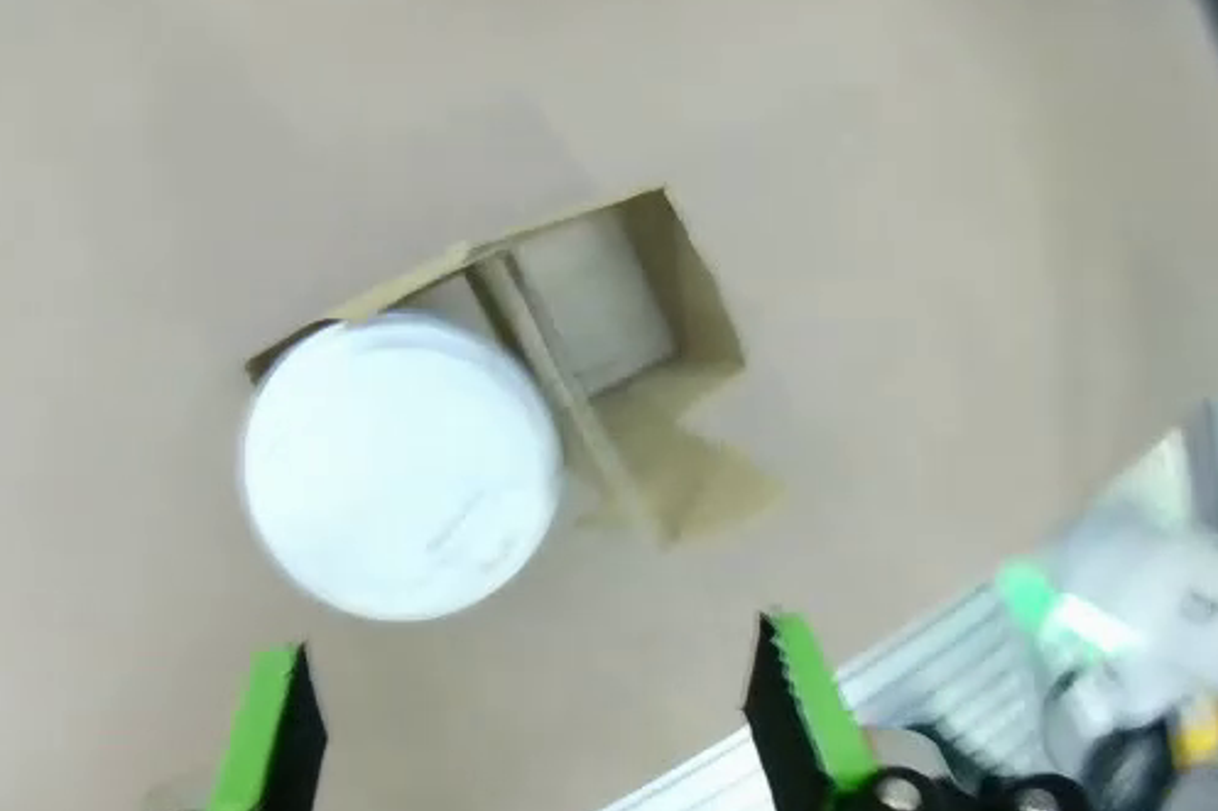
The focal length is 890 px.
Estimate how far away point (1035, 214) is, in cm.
44.6
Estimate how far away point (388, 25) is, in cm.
39.3
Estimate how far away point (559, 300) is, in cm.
42.1
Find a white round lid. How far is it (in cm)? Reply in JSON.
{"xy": [400, 454], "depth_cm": 25.2}
